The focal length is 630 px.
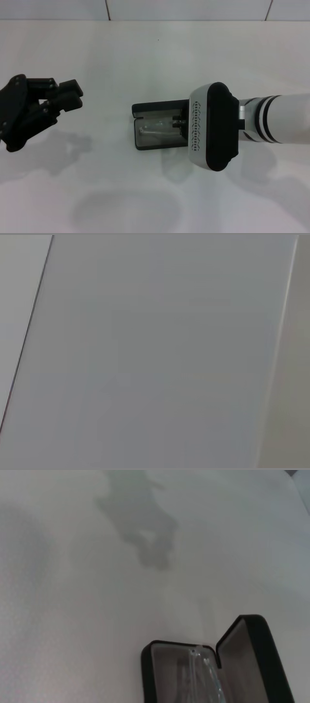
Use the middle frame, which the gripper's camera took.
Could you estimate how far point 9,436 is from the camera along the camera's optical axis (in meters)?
1.01

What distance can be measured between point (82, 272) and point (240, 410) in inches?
13.57

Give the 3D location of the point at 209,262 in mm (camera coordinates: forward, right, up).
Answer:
(1043, 89, 146)

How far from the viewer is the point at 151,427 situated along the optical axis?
993mm

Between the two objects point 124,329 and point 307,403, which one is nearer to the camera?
point 124,329

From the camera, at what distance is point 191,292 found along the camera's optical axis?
1.04 m

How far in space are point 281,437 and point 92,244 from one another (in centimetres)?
109.9

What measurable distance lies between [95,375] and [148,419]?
0.11 metres

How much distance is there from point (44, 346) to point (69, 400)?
9.9 centimetres

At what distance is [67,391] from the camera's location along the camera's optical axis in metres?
1.02

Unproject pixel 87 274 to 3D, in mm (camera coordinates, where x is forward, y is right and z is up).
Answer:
(1055, -112, 128)

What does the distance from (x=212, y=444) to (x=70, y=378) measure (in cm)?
24.9

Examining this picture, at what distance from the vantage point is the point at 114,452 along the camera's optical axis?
0.99 meters

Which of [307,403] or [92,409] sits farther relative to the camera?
[307,403]

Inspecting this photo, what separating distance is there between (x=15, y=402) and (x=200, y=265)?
0.37 meters

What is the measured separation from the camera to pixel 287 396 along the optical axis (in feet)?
6.48

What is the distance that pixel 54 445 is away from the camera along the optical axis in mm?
999

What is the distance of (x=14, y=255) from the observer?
3.137 ft

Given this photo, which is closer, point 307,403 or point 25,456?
point 25,456

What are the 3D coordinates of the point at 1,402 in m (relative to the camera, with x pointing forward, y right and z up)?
(1.000, -0.241, -0.080)

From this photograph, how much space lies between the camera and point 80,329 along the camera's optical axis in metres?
1.04
